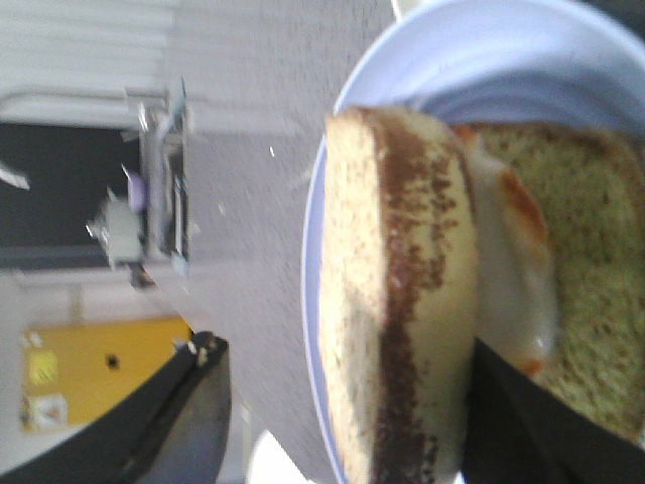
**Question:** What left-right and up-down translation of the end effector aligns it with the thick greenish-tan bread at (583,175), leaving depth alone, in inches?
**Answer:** Roughly 2.4 inches right and 1.6 inches up.

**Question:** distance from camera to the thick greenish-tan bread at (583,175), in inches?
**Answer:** Around 4.9 inches.

